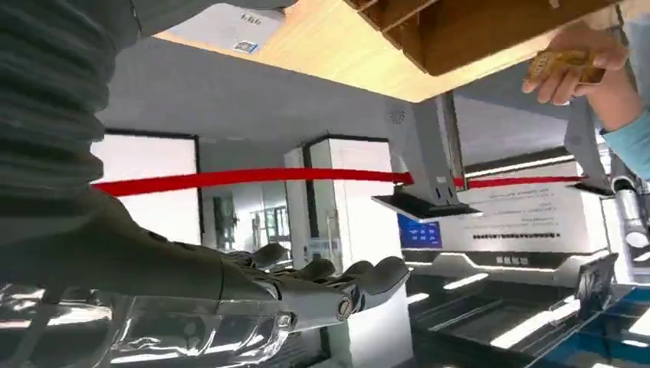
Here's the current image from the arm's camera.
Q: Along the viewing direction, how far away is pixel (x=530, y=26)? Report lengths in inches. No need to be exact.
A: about 9 in
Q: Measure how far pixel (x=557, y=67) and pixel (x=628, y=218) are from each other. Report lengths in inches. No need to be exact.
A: about 70 in
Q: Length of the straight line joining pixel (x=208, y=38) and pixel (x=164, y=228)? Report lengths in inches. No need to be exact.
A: about 118 in
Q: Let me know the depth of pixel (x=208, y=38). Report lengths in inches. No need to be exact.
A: about 15 in
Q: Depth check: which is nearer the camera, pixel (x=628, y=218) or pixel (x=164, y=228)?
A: pixel (x=628, y=218)
